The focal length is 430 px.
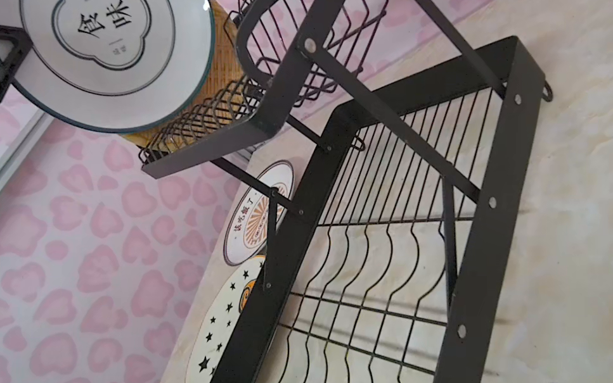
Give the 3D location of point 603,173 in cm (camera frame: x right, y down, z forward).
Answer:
(23.1, -1.4, 32.1)

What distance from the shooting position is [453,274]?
0.307m

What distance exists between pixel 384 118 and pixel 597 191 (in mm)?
181

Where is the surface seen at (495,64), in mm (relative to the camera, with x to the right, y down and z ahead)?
(182, -115, 397)

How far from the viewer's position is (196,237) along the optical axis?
3.186ft

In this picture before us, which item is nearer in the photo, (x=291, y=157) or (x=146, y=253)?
(x=291, y=157)

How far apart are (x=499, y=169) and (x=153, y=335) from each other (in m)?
0.761

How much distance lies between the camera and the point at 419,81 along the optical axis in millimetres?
480

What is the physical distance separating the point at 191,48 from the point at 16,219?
55.0cm

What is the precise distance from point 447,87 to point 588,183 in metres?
0.187

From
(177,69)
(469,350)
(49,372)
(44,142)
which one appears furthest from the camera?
(44,142)

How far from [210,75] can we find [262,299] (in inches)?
9.89

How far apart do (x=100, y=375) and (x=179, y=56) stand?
2.045 ft

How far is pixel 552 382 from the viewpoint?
0.926 ft

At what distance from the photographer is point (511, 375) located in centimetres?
30.5

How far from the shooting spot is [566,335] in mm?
289

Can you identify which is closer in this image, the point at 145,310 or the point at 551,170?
the point at 551,170

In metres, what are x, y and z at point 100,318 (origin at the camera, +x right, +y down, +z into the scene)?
(-0.384, 0.221, 0.823)

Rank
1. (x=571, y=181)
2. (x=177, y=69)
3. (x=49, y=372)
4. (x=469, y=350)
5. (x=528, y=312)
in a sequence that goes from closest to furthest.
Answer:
(x=469, y=350), (x=528, y=312), (x=571, y=181), (x=177, y=69), (x=49, y=372)

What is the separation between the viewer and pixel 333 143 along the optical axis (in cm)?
58.9

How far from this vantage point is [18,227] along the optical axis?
2.540 feet

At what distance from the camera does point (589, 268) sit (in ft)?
0.975

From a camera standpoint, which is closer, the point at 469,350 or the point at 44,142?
the point at 469,350
